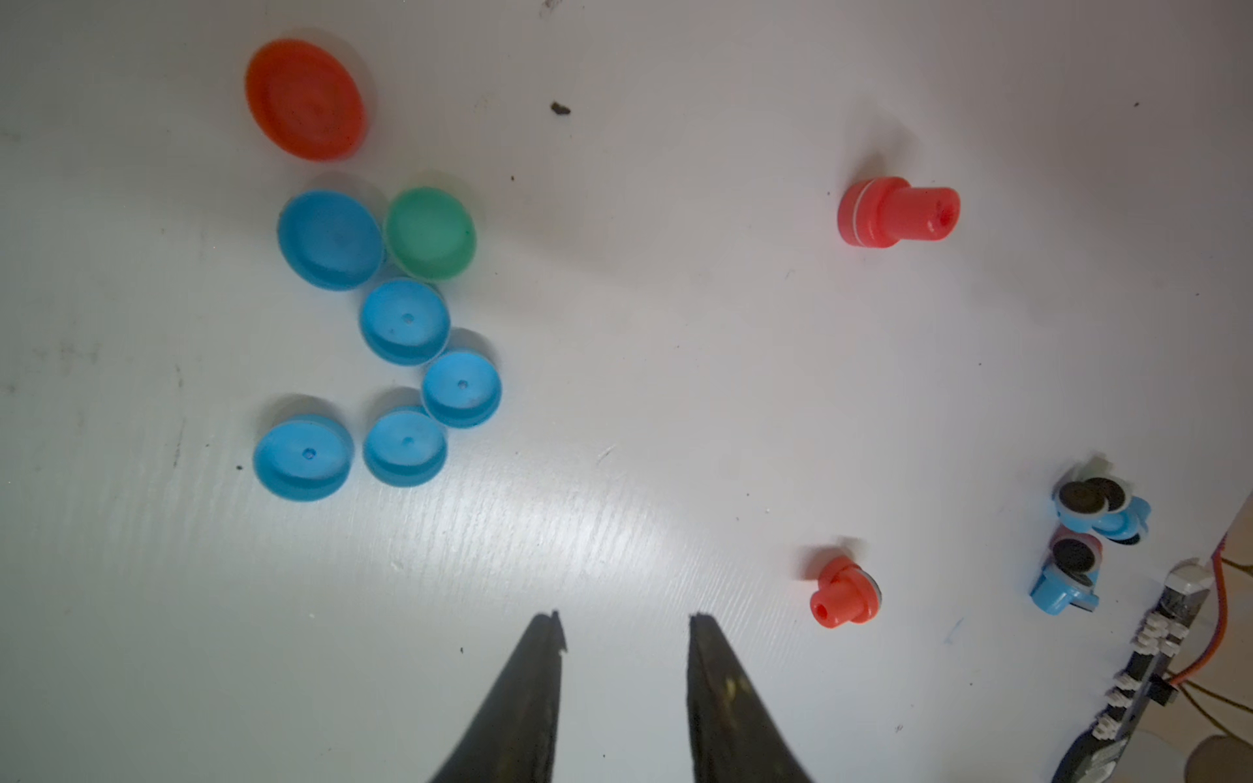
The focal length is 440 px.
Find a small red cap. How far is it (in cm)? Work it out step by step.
Location: (307, 107)
Edge pixels: (265, 134), (345, 69)
Size in the image = sqrt((345 - 265)^2 + (134 - 69)^2) = 103 px
Real size ≈ 2.7 cm
Distance = focal length * real size / size in the image = 440 * 2.7 / 103 = 11.5 cm
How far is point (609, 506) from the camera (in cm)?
19.1
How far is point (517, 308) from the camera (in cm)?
15.5
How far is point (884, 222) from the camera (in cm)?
17.5
